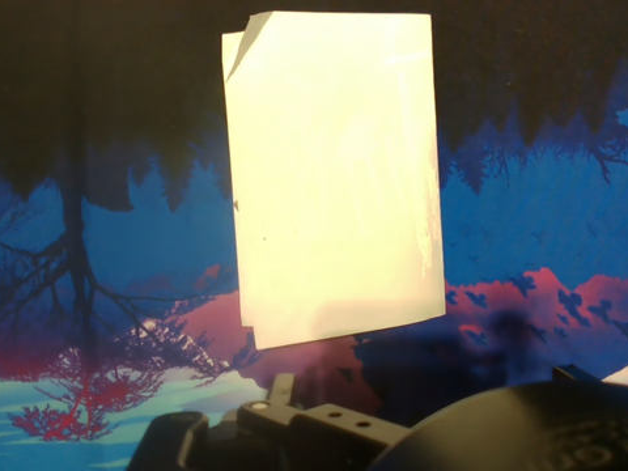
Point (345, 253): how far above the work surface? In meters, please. 0.038 metres.
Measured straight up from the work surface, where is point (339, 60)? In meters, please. 0.017 metres.
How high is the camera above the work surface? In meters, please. 0.426 metres.
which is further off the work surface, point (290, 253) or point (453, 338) Point (290, 253).
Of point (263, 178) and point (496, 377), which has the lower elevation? Point (496, 377).
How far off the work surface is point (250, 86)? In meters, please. 0.049 metres.
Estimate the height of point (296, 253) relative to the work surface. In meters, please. 0.048 metres.
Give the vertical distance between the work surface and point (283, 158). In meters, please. 0.044 metres.
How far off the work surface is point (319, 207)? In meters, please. 0.040 metres.
